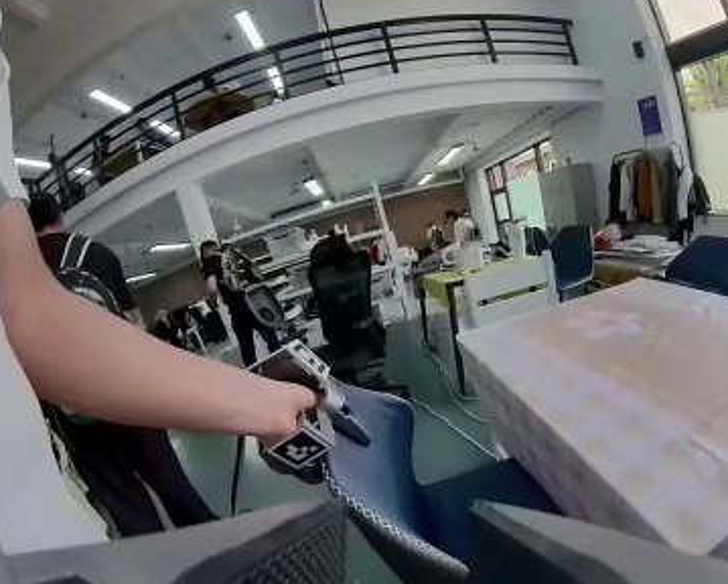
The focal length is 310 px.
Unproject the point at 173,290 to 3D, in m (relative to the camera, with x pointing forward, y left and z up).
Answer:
(5.782, 3.758, 0.134)

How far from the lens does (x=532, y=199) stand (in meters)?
5.264

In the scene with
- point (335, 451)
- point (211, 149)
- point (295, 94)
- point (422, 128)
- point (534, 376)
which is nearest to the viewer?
point (335, 451)

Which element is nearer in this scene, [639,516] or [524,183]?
[639,516]

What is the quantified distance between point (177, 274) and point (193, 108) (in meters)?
3.181

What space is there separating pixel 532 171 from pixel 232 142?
16.584 ft

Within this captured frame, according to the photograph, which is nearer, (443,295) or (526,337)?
(526,337)

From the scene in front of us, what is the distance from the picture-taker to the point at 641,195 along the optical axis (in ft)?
8.774

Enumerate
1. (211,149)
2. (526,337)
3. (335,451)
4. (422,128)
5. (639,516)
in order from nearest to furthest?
(639,516), (335,451), (526,337), (211,149), (422,128)

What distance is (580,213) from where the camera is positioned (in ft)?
13.057

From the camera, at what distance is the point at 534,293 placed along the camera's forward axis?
3.500 ft

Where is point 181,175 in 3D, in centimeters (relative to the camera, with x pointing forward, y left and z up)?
(341.9, 212.9, 140.9)

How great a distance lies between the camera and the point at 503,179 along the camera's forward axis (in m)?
5.423

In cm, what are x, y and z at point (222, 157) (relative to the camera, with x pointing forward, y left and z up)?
(338.1, 160.9, 155.1)

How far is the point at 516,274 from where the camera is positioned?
1060mm

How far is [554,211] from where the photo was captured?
15.011ft

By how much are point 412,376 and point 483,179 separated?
4584 mm

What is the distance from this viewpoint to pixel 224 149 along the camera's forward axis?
3.366 metres

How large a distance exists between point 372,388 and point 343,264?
2.902 feet

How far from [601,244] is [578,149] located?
2.240m

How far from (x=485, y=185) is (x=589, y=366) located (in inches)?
226.51

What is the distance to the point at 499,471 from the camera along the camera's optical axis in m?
0.654
